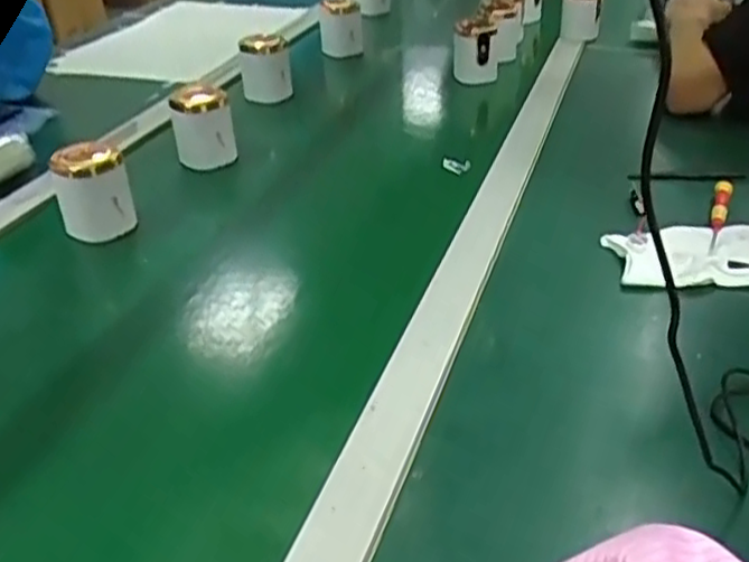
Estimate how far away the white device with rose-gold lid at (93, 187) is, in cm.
71.9
